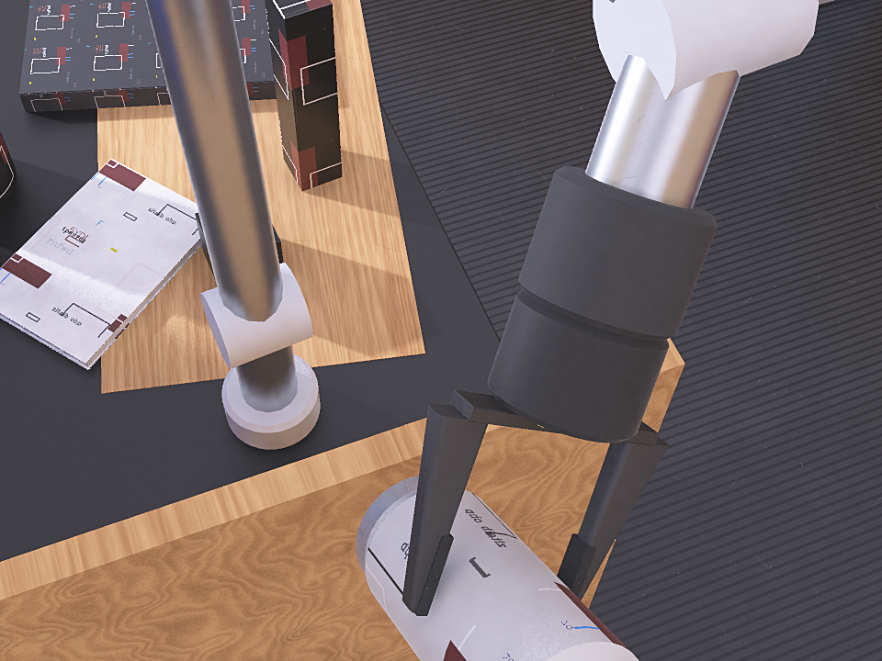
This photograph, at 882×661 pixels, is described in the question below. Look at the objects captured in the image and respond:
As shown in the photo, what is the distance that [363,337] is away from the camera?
0.98 metres

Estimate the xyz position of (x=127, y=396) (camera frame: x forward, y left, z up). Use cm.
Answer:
(94.5, 24.7, -5.2)

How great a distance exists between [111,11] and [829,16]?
145.8cm

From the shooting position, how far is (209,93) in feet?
2.12

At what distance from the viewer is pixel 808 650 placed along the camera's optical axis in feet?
5.00

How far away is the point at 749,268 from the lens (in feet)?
6.06

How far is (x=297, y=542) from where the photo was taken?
673 mm

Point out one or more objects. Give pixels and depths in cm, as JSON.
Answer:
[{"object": "jar", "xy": [479, 590], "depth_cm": 47.0}, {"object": "box", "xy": [306, 88], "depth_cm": 96.0}]

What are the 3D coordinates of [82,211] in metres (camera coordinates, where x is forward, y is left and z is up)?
(1.028, 0.308, 0.102)

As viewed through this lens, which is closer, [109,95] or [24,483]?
[24,483]

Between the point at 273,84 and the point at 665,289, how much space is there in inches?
28.96

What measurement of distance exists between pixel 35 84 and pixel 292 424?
434 mm

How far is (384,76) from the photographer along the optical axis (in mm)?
2041

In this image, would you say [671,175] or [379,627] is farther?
[379,627]

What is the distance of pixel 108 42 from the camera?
1.12 meters

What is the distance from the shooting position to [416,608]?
47.9 centimetres

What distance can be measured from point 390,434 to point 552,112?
1441mm

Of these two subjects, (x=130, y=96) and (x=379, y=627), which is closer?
(x=379, y=627)
